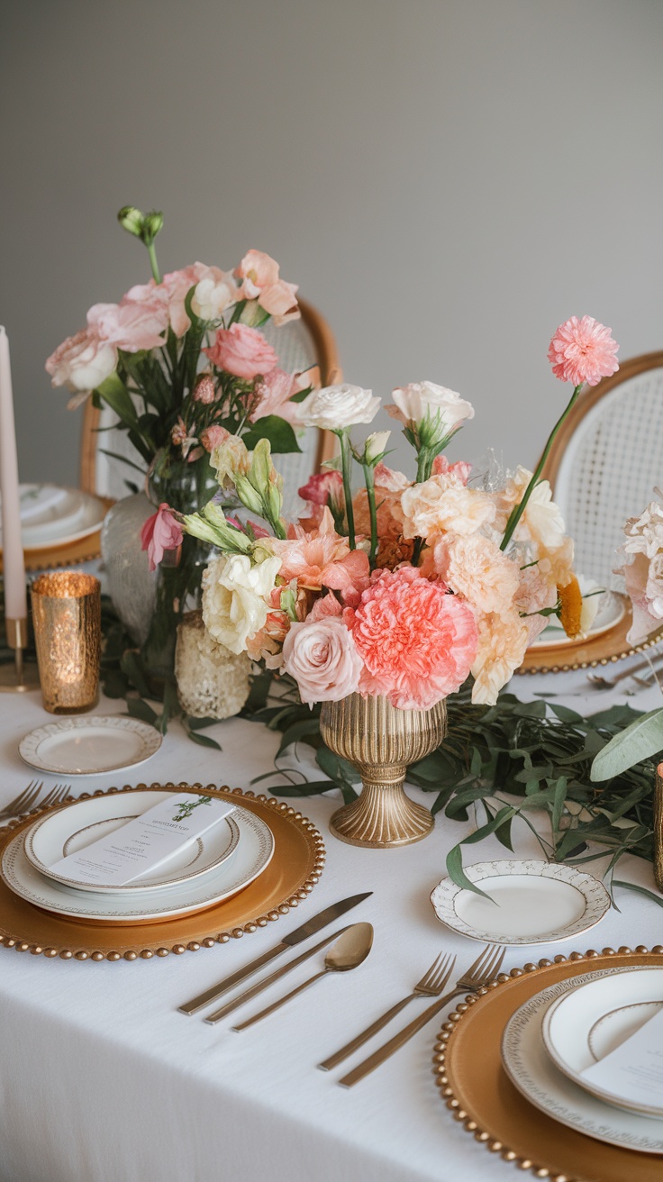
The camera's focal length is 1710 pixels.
1. Given 1 metre, is the gold fork at <405, 1034> nearer the camera than that? (yes/no)
no
2. The white salad plate at <110, 821> is how far from the camera? Tell me briefly.
Its depth is about 1.7 metres.
3. How far do you reckon the white salad plate at <110, 821> is from the floral centerpiece arrangement at <394, 554>? Tell me briefly.
Straight line: 0.4 metres.
